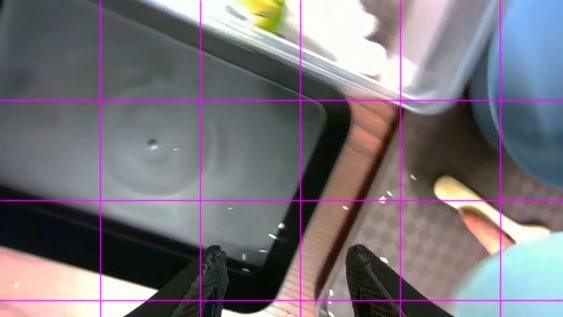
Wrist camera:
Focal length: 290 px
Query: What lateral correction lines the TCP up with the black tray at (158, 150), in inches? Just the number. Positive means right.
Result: -4.0
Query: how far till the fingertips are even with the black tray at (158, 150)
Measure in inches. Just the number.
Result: 5.5
